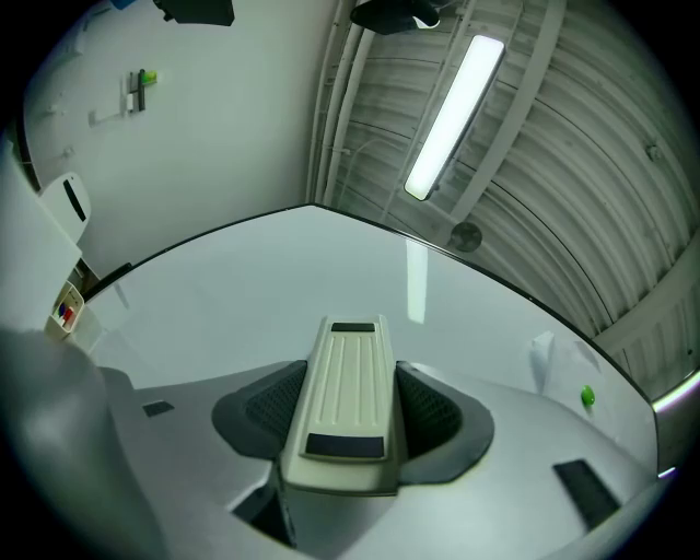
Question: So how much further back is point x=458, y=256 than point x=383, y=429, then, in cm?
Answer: The depth of point x=458, y=256 exceeds that of point x=383, y=429 by 23.8cm.

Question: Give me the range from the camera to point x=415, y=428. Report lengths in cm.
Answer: In camera coordinates, point x=415, y=428 has a depth of 6.1cm.

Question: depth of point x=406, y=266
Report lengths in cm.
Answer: Measured from the camera, point x=406, y=266 is 25.9cm away.

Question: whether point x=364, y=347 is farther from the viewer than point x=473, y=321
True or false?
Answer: False.

